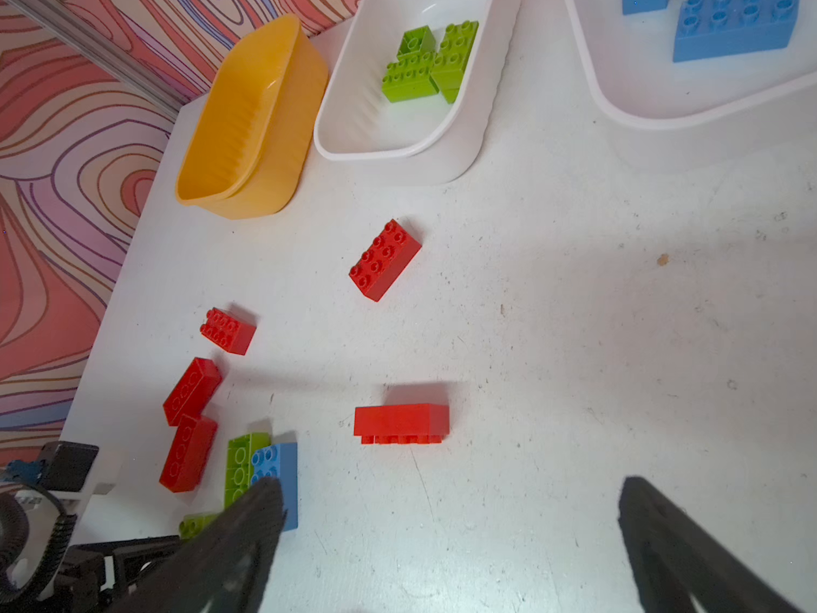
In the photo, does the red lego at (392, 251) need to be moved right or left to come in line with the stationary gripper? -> right
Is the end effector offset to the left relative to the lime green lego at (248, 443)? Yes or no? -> no
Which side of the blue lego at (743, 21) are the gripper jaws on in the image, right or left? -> left
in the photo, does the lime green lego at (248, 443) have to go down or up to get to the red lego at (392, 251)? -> up
